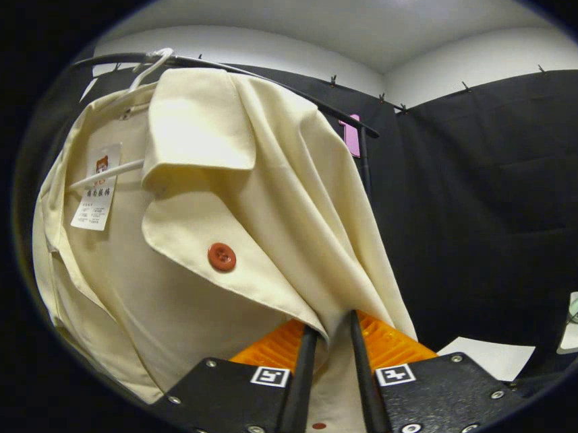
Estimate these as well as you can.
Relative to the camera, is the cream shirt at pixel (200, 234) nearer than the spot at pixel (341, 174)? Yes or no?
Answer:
yes
